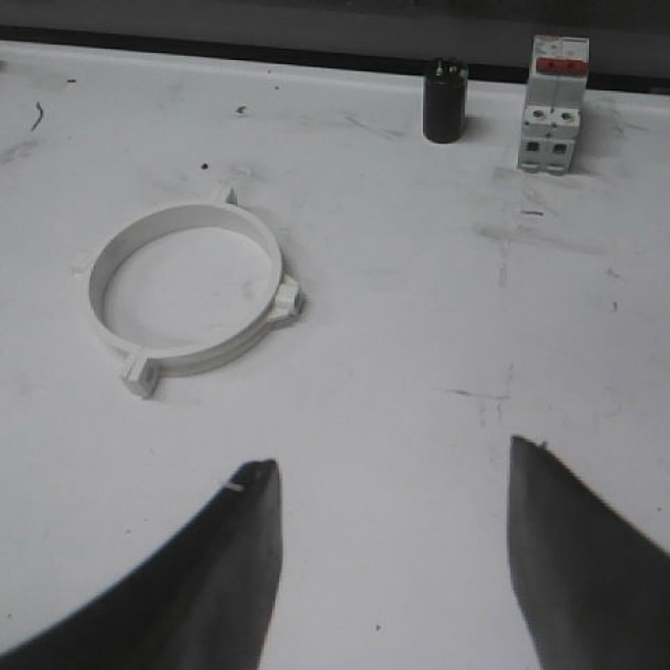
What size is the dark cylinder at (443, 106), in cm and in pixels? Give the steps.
Actual size ≈ 5.7 cm
Endpoints: (442, 143), (446, 59)
Apparent size = √((446 - 442)² + (143 - 59)²) = 84 px
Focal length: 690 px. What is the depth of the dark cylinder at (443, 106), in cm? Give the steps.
Distance = focal length · actual size / apparent size = 690 · 5.7 / 84 = 46.8 cm
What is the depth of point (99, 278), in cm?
42.4
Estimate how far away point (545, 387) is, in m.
0.382
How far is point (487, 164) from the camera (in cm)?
48.5
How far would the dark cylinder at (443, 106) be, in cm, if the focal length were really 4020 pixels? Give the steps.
Distance = focal length · actual size / apparent size = 4020 · 5.7 / 84 = 272.8 cm
